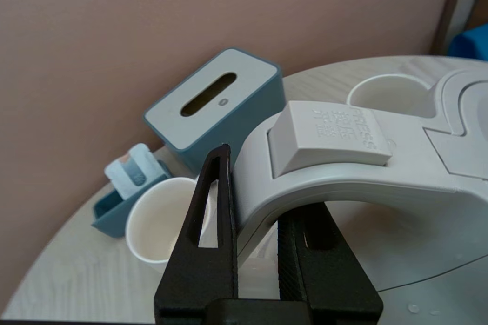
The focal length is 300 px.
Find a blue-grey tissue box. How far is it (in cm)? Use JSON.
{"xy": [208, 113], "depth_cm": 38.7}
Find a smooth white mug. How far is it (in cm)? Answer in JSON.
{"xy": [158, 210], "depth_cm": 33.4}
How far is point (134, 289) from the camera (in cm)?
37.8
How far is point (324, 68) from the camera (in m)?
0.518
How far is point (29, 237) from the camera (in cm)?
50.9
